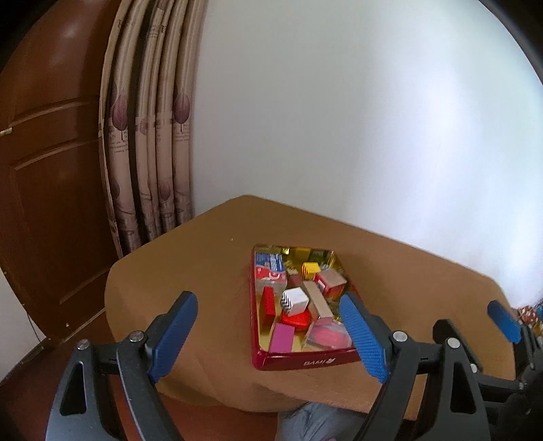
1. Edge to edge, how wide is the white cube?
Looks like 4.4 cm.
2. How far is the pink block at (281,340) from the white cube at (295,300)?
approx 6.7 cm
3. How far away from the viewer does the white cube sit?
The camera is 31.4 cm from the white cube.
